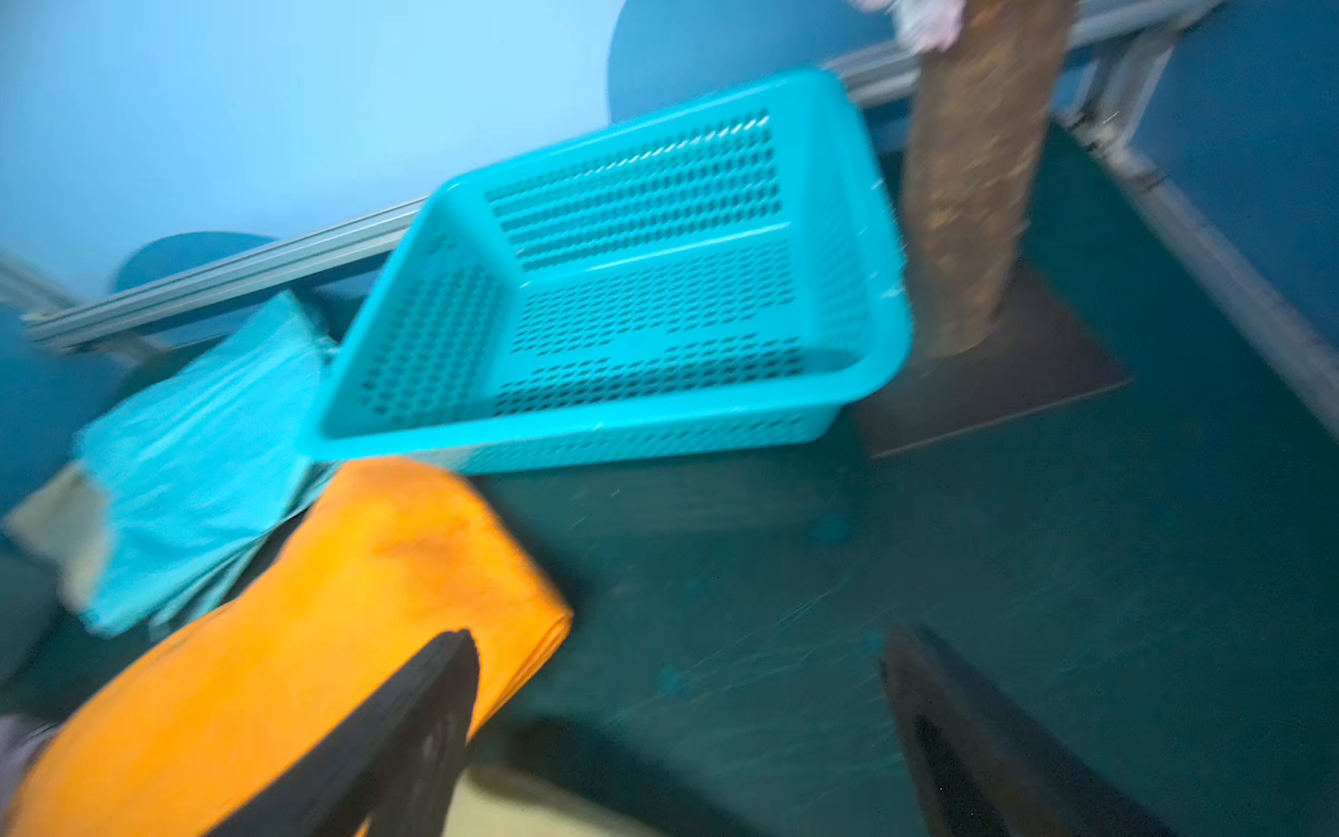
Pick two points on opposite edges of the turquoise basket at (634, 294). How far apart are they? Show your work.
Actual span ~ 35.7 cm
Edges: (316, 403), (894, 227)
Span in pixels = sqrt((894 - 316)**2 + (403 - 227)**2) = 604 px
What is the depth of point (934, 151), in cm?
22.7
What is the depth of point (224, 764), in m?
0.288
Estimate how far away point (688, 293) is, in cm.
40.7
